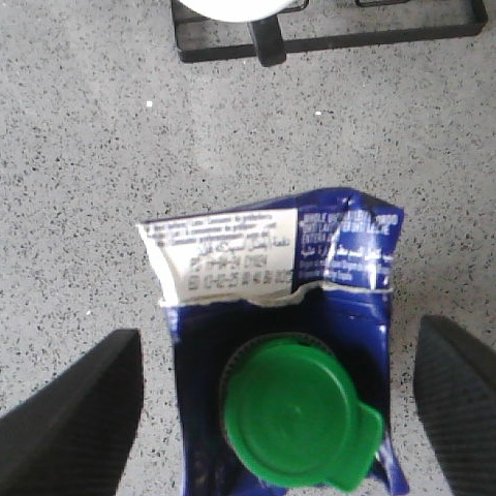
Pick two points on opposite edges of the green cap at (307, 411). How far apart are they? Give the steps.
Real size ≈ 3.1 cm
Edges: (243, 463), (349, 378)
Size in pixels = √((349 − 243)² + (463 − 378)²) = 136 px
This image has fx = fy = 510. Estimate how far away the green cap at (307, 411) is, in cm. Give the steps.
Distance from the camera = focal length × real size ÷ size in pixels = 510 × 3.1 ÷ 136 = 11.6 cm
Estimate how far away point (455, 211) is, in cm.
35.0
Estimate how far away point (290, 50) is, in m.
0.37
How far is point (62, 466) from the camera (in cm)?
7.5
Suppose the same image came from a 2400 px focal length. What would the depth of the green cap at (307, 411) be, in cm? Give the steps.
Distance from the camera = focal length × real size ÷ size in pixels = 2400 × 3.1 ÷ 136 = 54.7 cm
